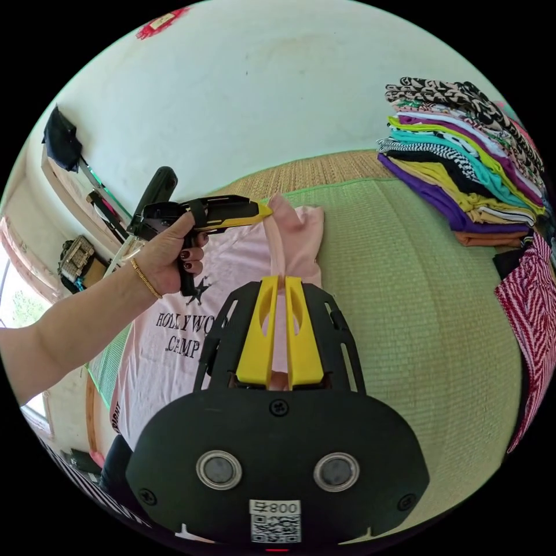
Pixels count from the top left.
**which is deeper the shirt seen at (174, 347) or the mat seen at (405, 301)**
shirt

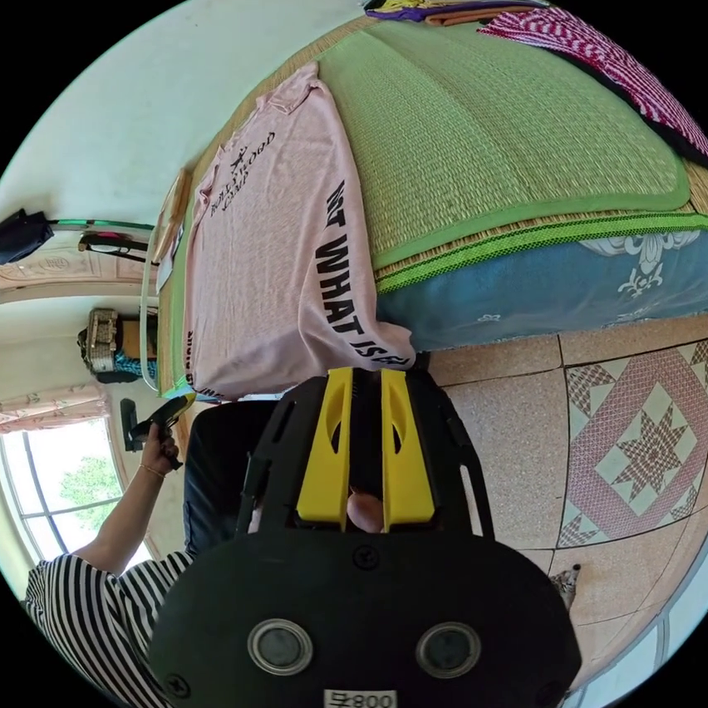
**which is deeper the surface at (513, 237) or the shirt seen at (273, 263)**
shirt seen at (273, 263)

